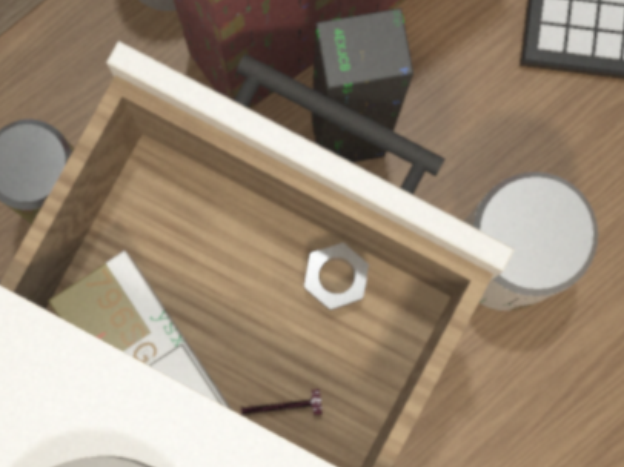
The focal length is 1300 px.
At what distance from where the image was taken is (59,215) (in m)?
0.644

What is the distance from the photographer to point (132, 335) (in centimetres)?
67.6

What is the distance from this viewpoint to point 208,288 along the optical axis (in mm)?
720

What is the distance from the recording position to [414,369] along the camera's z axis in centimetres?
69.9

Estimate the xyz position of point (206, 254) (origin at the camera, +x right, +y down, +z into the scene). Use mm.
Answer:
(-59, 12, 722)

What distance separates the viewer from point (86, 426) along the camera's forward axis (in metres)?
0.584

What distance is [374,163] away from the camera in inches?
34.72

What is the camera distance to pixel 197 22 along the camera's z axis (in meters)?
0.742

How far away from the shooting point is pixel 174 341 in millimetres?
675

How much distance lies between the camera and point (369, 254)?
28.48 inches
